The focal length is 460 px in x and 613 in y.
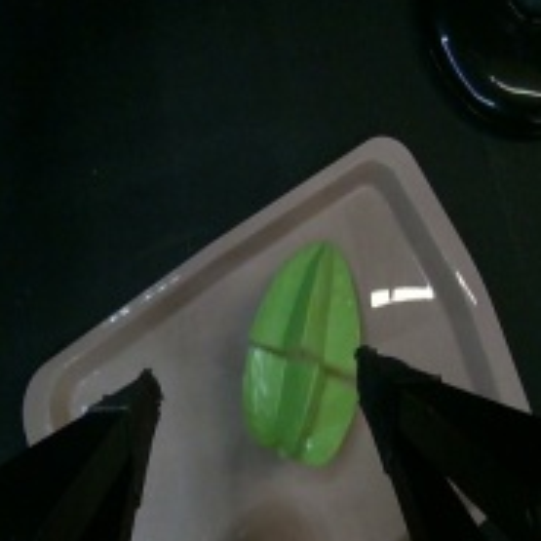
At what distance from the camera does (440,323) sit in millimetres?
266

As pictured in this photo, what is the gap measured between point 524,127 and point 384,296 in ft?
0.380

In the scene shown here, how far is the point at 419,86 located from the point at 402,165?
0.046 m

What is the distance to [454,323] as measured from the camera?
0.869 feet

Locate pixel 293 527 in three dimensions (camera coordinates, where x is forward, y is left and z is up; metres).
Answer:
(0.243, -0.013, -0.105)

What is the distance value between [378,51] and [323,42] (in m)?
0.034

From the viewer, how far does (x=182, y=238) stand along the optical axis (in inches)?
10.33

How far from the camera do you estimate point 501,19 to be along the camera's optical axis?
0.920 feet

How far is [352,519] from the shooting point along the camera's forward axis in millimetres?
245

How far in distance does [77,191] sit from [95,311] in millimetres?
54

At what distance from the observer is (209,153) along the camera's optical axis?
27.2 centimetres

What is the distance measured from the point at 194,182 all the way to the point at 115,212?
0.047m

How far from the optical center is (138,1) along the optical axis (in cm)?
28.3

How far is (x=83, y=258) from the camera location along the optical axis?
256 mm

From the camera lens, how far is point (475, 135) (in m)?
0.286

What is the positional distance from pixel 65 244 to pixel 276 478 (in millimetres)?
154

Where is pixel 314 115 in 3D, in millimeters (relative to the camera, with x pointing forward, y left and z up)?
(281, -26, 69)

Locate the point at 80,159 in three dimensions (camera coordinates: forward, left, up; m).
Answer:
(0.265, 0.111, 0.049)
